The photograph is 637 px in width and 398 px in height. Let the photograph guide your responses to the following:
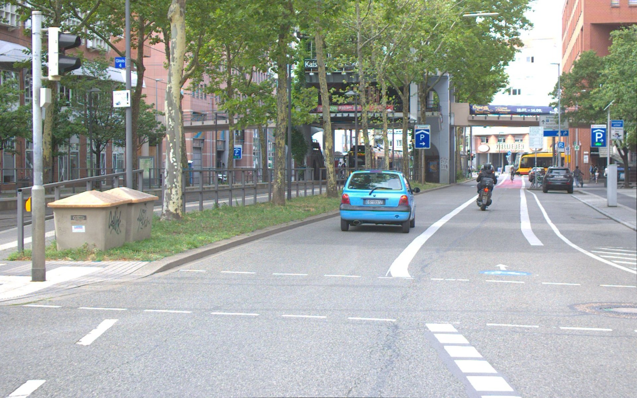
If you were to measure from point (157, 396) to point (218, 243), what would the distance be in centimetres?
1225

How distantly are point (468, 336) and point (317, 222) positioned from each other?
1784 centimetres

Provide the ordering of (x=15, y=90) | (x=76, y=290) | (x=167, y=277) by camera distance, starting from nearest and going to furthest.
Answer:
(x=76, y=290), (x=167, y=277), (x=15, y=90)

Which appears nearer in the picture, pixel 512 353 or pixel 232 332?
pixel 512 353

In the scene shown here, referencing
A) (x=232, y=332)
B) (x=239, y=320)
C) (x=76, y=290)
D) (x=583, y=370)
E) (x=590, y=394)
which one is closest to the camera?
(x=590, y=394)

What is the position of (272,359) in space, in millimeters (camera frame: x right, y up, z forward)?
(-339, -1272, 8832)

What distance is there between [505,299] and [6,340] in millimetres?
5882

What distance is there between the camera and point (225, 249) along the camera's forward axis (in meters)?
18.9

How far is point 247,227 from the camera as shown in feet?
76.1

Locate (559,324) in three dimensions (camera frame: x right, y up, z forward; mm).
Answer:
(2421, -1280, 11312)

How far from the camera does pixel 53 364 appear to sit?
8627 mm

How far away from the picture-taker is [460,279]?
1527cm

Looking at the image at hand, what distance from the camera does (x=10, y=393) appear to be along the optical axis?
296 inches

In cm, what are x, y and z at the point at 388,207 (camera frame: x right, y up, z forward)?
(156, -27, 2452)

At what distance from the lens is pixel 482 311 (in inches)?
476

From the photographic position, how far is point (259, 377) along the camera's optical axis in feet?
26.9

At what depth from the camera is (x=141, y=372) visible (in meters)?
8.29

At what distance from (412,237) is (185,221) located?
15.3ft

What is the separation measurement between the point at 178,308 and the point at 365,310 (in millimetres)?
1969

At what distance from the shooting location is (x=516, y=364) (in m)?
8.97

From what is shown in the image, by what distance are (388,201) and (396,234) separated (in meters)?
0.81

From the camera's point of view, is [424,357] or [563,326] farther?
[563,326]

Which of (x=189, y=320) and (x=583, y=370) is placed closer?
(x=583, y=370)
